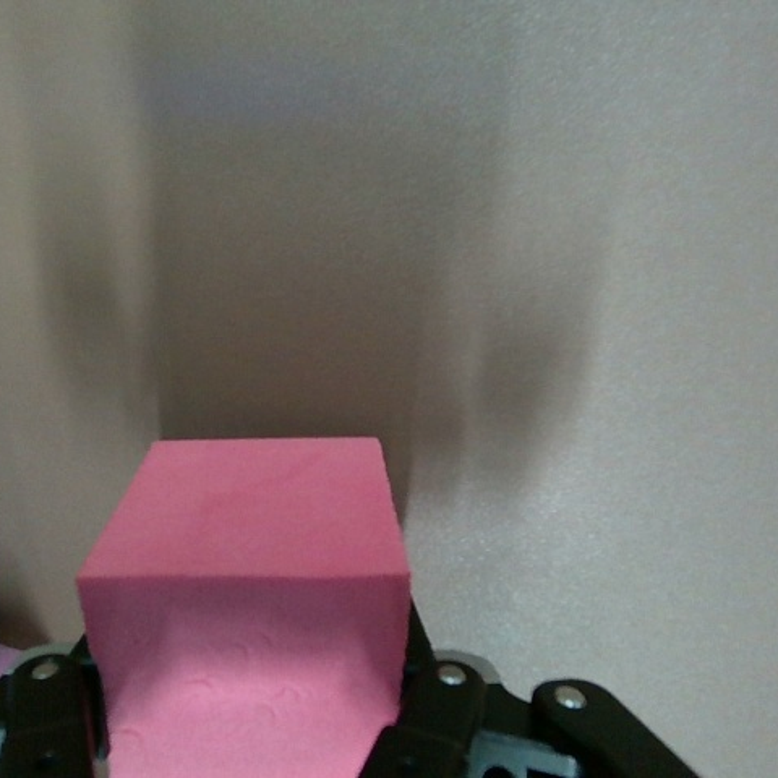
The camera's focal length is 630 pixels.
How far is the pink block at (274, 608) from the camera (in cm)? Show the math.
Real size ≈ 5.8 cm
Edge pixels: (83, 608), (407, 608)
Size in pixels = 407 - 83 = 324 px
Distance from the camera = focal length · real size / size in pixels = 630 · 5.8 / 324 = 11.3 cm
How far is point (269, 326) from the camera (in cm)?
16.8
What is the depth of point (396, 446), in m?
0.169
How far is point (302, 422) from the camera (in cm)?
17.3
